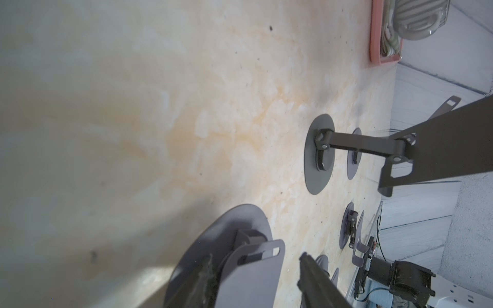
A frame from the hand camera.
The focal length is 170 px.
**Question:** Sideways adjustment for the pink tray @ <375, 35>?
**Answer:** To be in line with the pink tray @ <375, 35>, the fingertips should slide 19.3 cm right.

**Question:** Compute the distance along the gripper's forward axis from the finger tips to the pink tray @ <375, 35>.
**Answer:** Projected onto the approach axis, the distance from the fingertips to the pink tray @ <375, 35> comes to 26.4 cm.

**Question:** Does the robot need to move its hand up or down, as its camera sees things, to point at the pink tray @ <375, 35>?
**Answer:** For the fingers to point right at the pink tray @ <375, 35>, the wrist-cam view says move up.

